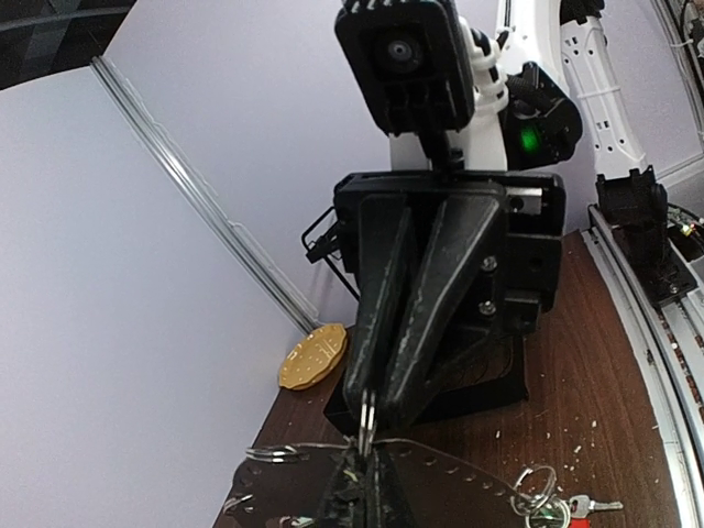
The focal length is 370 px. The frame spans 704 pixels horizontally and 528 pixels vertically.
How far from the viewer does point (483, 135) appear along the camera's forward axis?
13.6 centimetres

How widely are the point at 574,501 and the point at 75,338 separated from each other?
2.423 ft

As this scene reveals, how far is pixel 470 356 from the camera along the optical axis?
13.2cm

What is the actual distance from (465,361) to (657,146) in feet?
2.213

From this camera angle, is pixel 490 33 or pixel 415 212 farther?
pixel 490 33

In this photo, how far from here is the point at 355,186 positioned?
0.152 m

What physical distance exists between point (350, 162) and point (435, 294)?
2.112 feet

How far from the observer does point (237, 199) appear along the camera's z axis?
2.703 ft

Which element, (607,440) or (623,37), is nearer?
(607,440)

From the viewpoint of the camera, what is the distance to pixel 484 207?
118 mm

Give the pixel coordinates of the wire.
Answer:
[452, 455]

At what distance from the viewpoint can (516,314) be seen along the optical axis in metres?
0.147

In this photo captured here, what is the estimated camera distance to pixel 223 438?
65.6 cm

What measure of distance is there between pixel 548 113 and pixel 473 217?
0.148m

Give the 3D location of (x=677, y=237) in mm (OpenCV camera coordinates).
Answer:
(463, -56, 408)

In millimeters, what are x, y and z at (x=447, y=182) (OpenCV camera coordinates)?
(32, -35, 136)

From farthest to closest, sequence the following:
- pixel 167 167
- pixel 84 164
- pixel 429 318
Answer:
pixel 167 167, pixel 84 164, pixel 429 318

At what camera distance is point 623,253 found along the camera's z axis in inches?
18.21
